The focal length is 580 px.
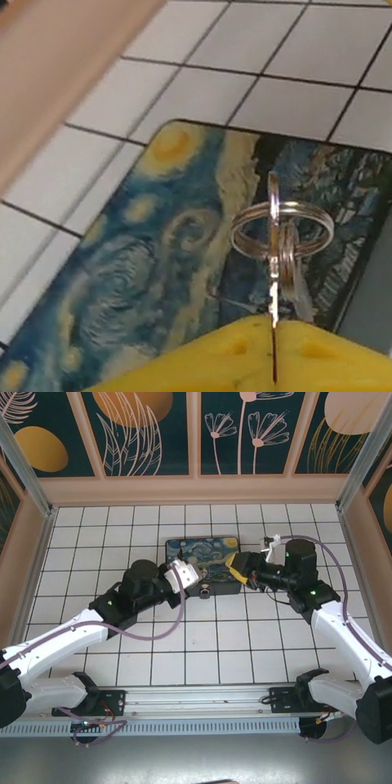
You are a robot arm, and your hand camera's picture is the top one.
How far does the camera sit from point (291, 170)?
0.319m

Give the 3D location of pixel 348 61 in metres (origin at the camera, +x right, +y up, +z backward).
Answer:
(0.131, 0.115, -0.473)

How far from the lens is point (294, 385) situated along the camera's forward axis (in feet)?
0.233

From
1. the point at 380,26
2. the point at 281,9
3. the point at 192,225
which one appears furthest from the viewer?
the point at 281,9

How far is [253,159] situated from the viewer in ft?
1.108

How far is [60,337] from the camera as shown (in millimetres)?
327

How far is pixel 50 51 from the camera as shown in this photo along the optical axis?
0.627 m

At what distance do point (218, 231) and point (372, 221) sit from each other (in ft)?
0.278

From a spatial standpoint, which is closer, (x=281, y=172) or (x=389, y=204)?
(x=389, y=204)

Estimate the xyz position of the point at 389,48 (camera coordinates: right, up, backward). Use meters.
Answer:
(0.163, 0.123, -0.459)

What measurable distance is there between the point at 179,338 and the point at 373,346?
0.101 meters

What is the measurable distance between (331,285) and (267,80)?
0.919ft

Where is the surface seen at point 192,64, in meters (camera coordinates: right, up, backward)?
(-0.003, 0.133, -0.575)

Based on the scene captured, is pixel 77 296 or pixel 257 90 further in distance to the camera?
pixel 257 90

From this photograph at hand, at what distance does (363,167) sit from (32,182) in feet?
1.229

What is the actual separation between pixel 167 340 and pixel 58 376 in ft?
0.206

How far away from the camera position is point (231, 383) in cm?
7.3

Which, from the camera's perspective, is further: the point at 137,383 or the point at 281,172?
the point at 281,172

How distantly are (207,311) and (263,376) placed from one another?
0.221m

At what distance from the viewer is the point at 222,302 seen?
0.955 ft

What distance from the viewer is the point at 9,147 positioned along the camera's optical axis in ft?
2.019

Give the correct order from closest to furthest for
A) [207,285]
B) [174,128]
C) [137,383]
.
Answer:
[137,383], [207,285], [174,128]

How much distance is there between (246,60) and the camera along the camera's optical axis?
538mm
